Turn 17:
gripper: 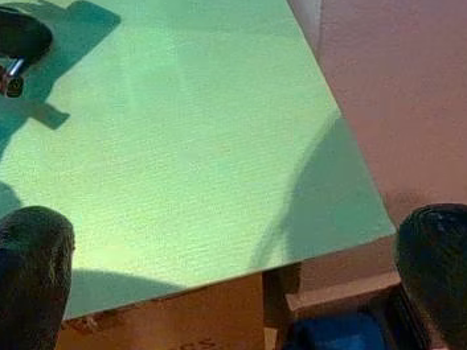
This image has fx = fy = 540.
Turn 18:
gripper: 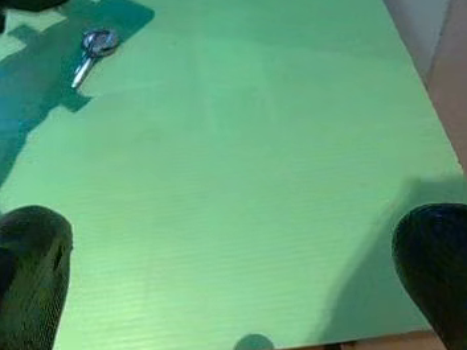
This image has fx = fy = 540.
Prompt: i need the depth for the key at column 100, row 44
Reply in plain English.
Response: From the viewpoint of this photo, the key at column 100, row 44 is 34.5 cm away.

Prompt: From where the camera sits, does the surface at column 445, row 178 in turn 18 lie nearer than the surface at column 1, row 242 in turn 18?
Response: No

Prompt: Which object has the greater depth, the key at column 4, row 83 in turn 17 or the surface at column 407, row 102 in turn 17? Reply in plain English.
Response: Of the key at column 4, row 83 in turn 17 and the surface at column 407, row 102 in turn 17, the more distant from the viewpoint is the surface at column 407, row 102 in turn 17.

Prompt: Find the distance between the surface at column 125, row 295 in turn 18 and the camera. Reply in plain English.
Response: The distance from the camera to the surface at column 125, row 295 in turn 18 is 24.4 cm.

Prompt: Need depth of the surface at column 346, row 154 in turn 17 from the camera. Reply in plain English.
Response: The range from the camera to the surface at column 346, row 154 in turn 17 is 30.4 cm.

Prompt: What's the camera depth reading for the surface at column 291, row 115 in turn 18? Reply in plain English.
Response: The distance between the lens and the surface at column 291, row 115 in turn 18 is 29.8 cm.

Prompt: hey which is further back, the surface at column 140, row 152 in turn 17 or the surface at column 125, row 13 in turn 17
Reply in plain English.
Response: Looking at the surface at column 140, row 152 in turn 17 and the surface at column 125, row 13 in turn 17, the one further back is the surface at column 125, row 13 in turn 17.

